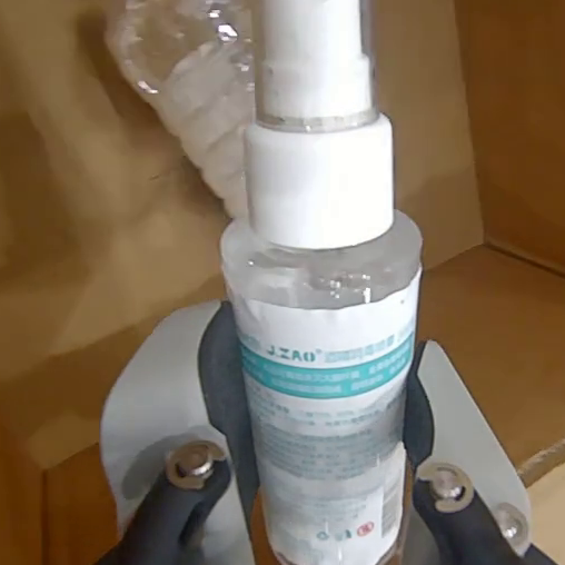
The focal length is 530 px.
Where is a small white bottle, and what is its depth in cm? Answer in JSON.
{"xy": [320, 267], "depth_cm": 9.8}
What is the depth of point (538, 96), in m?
0.24
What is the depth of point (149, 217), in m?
0.25
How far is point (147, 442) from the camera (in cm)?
9.9
